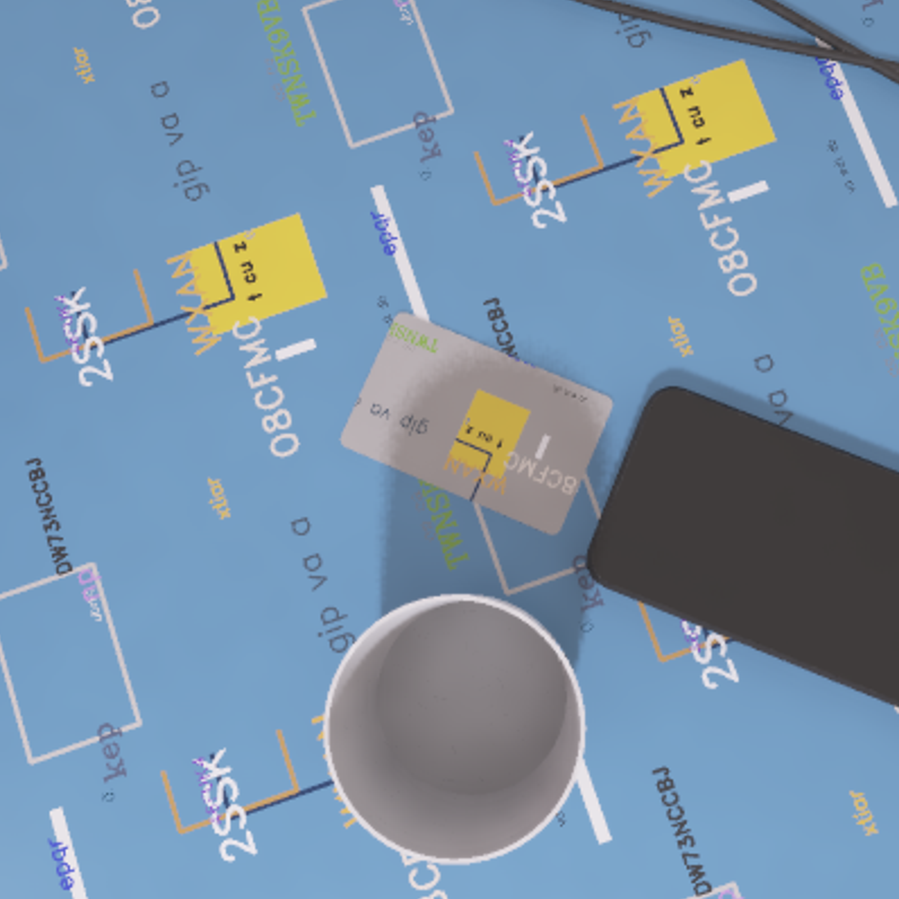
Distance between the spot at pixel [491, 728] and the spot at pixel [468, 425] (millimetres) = 106mm
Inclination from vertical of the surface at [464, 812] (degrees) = 2°
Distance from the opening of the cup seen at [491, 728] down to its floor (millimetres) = 66mm
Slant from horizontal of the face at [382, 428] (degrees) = 0°
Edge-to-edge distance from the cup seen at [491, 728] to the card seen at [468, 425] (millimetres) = 28mm
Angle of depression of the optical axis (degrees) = 80°
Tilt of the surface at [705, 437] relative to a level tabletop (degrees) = 0°
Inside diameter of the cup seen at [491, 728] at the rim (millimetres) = 68mm
